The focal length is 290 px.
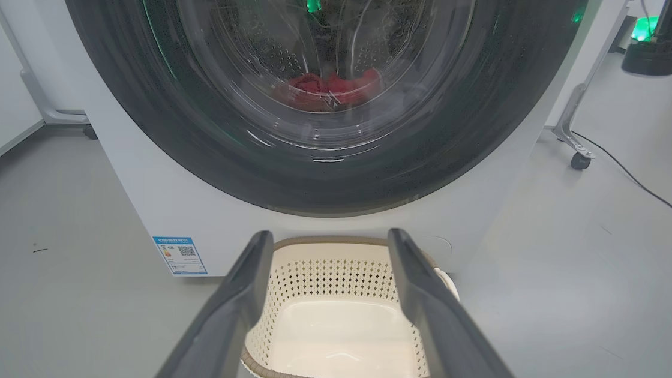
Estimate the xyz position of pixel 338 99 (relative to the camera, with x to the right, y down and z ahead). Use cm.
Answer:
(0.3, -11.4, 38.2)

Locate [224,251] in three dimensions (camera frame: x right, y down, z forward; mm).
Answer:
(-182, 103, 465)

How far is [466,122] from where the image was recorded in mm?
349

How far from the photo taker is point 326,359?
42.4cm

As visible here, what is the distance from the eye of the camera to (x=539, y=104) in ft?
1.216

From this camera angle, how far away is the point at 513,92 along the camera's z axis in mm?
325

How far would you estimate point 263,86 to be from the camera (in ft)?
1.213

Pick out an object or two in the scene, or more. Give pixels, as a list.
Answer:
- washing machine door (121,95)
- clothes (332,89)
- dimpled steel drum (386,42)

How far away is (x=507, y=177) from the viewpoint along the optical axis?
17.30 inches

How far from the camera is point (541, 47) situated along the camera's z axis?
11.79 inches

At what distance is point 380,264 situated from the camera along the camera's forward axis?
17.97 inches
